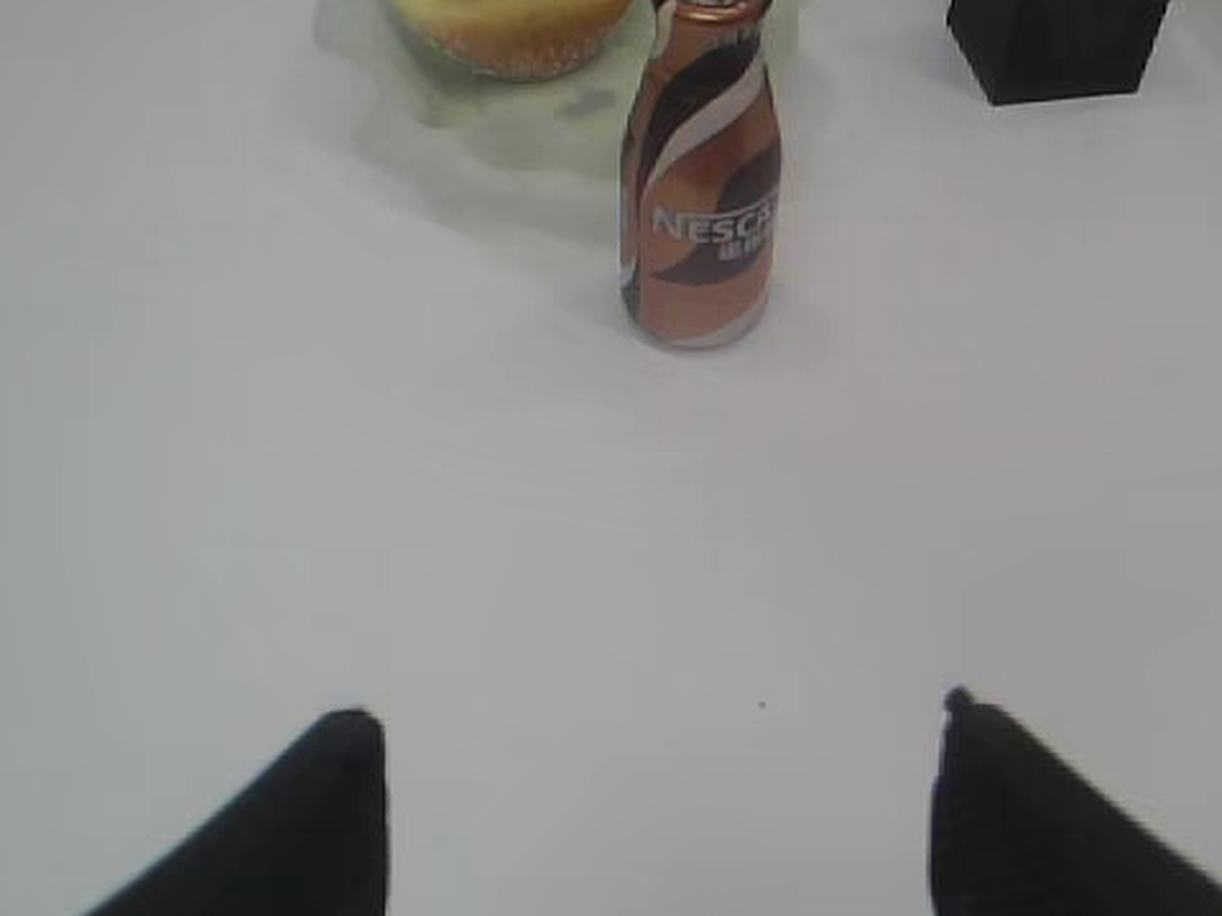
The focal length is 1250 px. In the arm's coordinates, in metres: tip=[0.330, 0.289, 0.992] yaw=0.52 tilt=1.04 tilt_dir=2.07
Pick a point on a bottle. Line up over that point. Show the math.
Bottle: pixel (702, 167)
Spot straight below the gripper: below the picture
Error right in the picture ≈ 0.022 m
Error up in the picture ≈ 0.288 m
Picture right, in the arm's axes = (cos(yaw), sin(yaw)) = (cos(0.52), sin(0.52)) = (0.868, 0.497)
Picture up, in the arm's axes = (-sin(yaw), cos(yaw)) = (-0.497, 0.868)
Move = error right × picture right + error up × picture up = 0.022 × (0.868, 0.497) + 0.288 × (-0.497, 0.868) = (-0.124, 0.261) m
Target = tip + move = (0.330, 0.289) + (-0.124, 0.261) = (0.206, 0.550) m
Length of the move = √((-0.124)² + 0.261²) = 0.289 m
Lined up to begin with (within 0.02 m)? 0.289 ≥ 0.02, so no
